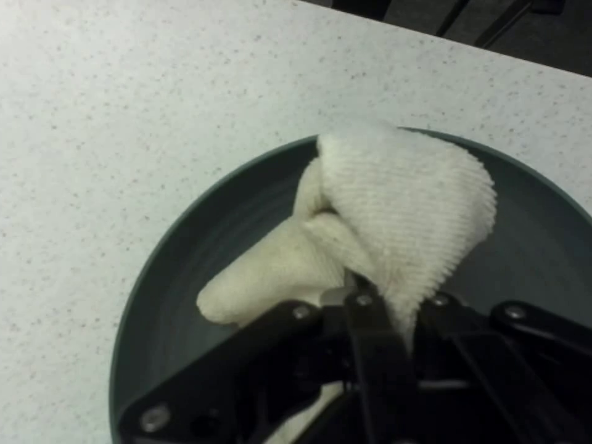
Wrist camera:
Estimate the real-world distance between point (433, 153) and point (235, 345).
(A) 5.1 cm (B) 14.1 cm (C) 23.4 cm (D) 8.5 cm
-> D
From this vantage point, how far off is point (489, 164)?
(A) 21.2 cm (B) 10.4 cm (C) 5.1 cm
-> A
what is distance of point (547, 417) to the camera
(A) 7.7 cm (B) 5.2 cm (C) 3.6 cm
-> A
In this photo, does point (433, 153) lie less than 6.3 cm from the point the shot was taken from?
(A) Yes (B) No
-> B
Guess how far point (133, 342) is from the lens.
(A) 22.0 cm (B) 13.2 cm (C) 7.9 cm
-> A
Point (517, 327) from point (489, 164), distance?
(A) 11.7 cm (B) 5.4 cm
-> A
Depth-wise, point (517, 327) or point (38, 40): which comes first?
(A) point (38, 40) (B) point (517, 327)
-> B
